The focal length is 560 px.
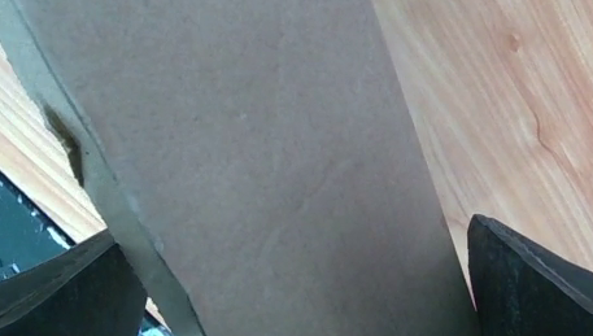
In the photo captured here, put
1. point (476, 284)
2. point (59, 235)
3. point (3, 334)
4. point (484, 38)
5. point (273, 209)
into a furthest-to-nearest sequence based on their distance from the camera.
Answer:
1. point (59, 235)
2. point (484, 38)
3. point (476, 284)
4. point (273, 209)
5. point (3, 334)

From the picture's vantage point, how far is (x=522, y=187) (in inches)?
12.82

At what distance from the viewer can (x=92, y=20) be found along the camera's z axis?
81mm

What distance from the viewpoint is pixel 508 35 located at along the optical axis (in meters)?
0.291

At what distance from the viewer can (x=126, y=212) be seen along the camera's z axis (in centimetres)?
8.6

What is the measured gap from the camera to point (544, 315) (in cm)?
9.6

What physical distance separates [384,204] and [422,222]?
13 mm

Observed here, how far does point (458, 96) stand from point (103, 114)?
25.1 centimetres

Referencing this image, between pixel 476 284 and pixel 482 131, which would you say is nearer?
pixel 476 284

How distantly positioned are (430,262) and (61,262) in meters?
0.078

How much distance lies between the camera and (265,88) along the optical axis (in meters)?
0.100

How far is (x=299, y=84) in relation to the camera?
0.344ft

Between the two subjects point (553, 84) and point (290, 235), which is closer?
point (290, 235)

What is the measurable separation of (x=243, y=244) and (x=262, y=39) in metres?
0.037

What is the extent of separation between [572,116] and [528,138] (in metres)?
0.027

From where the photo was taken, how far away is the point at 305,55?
0.348 feet

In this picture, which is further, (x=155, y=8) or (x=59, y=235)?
(x=59, y=235)

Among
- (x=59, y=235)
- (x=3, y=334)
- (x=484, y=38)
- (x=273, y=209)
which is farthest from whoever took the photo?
(x=59, y=235)

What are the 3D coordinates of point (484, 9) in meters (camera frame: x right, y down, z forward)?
(0.098, -0.082, 0.285)

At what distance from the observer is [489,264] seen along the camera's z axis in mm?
125

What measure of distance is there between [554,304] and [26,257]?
30.1cm

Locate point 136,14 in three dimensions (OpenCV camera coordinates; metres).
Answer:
(-0.024, -0.023, 0.085)

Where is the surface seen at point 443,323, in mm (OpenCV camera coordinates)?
(34, 36, 128)
